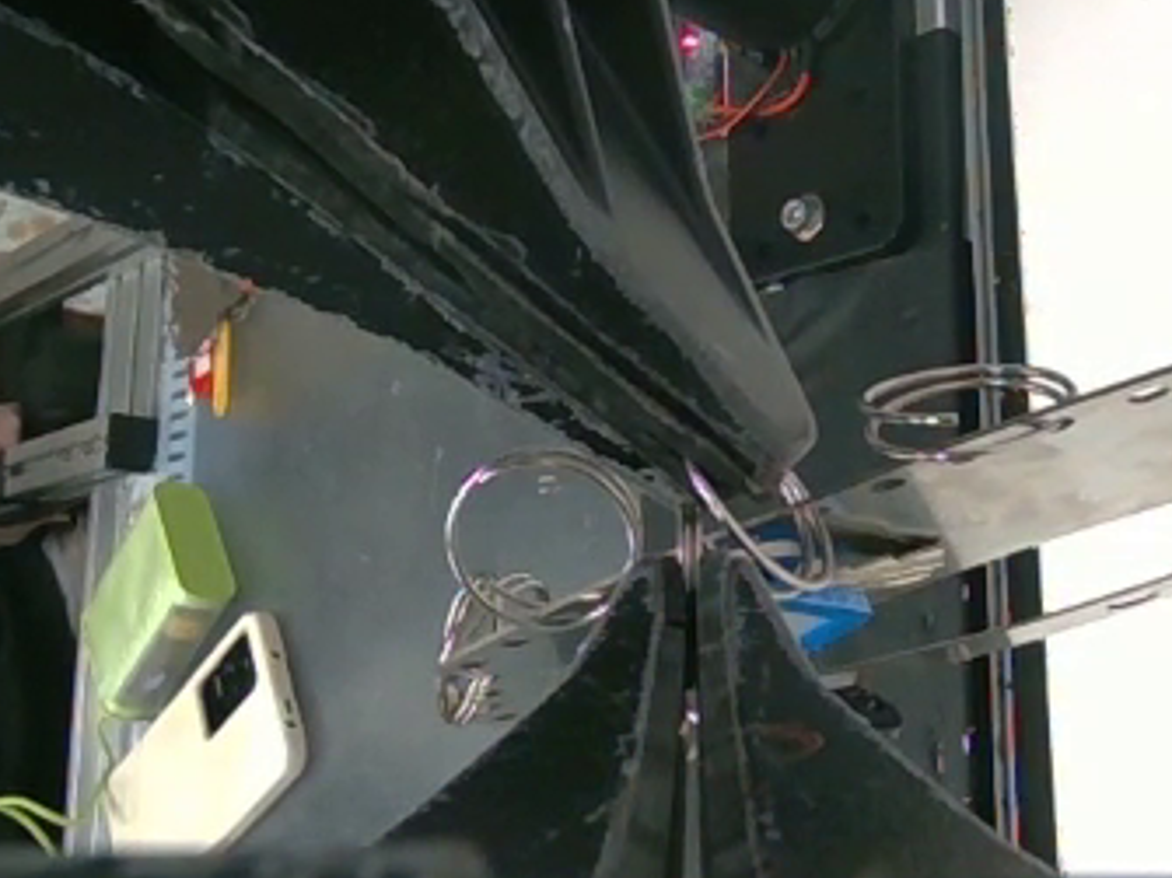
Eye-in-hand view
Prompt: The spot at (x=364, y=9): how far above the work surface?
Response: around 285mm

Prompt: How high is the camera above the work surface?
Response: around 337mm

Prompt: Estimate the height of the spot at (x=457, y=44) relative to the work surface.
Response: around 276mm

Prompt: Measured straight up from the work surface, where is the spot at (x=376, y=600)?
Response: around 0mm

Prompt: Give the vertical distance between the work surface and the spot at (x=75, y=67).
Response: around 300mm

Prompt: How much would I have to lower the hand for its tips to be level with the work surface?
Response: around 232mm

